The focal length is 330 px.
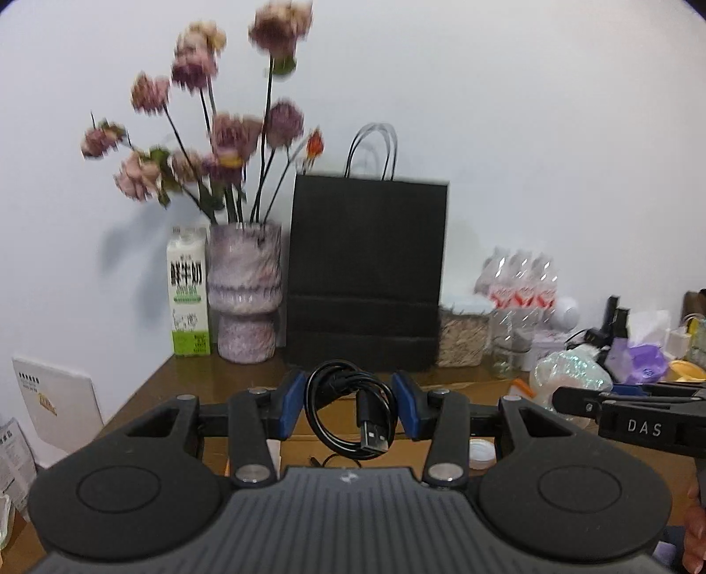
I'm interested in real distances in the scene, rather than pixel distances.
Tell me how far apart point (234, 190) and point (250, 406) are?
448 millimetres

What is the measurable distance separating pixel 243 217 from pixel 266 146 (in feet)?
0.414

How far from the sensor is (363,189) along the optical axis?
511 mm

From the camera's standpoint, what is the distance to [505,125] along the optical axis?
58.7cm

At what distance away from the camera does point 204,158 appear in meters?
0.385

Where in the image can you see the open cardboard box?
(397, 446)

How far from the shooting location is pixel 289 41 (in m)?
0.293

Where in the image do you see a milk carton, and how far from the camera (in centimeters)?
(188, 293), 53.6 centimeters

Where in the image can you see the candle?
(569, 378)

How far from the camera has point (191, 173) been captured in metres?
0.486

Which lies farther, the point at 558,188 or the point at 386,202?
the point at 558,188

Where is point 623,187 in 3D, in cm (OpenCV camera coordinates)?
(73.8, -29.2, 62.6)

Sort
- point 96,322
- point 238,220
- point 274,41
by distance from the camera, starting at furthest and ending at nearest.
1. point 96,322
2. point 238,220
3. point 274,41

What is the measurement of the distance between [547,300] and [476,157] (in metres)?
0.342

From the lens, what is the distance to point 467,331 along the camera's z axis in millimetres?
567

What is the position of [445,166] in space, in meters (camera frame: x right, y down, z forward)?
(0.189, -0.258, 0.606)

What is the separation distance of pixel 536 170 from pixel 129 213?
2.974ft

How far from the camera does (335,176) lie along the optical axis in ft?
1.665

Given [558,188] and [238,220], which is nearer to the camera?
[238,220]

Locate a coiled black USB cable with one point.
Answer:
[342,413]

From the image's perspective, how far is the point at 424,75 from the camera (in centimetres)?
55.7
